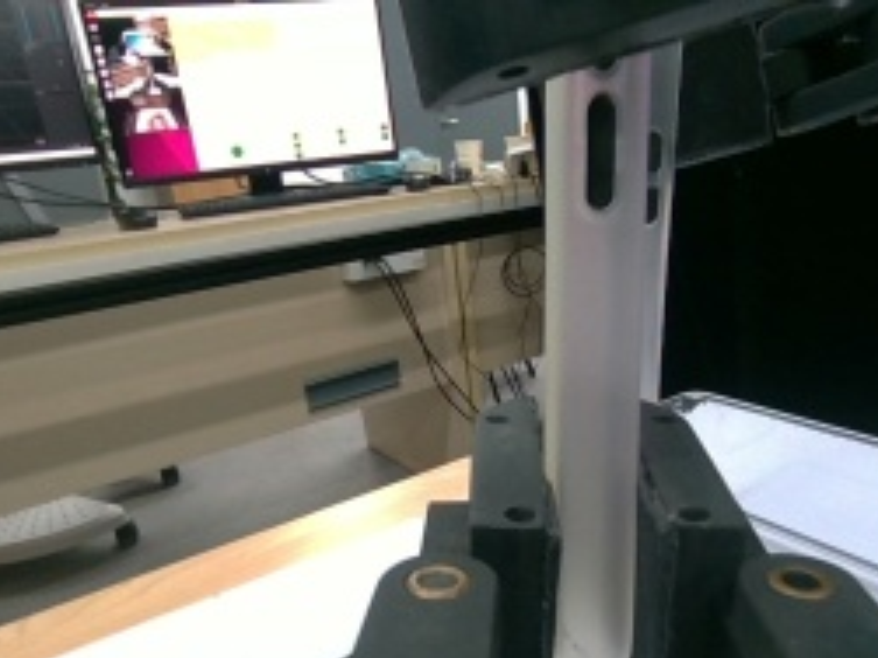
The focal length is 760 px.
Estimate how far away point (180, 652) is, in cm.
36.3
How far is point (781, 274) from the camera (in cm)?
129.3
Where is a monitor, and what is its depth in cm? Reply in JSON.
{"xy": [243, 82], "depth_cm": 164.1}
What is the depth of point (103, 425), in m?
1.333
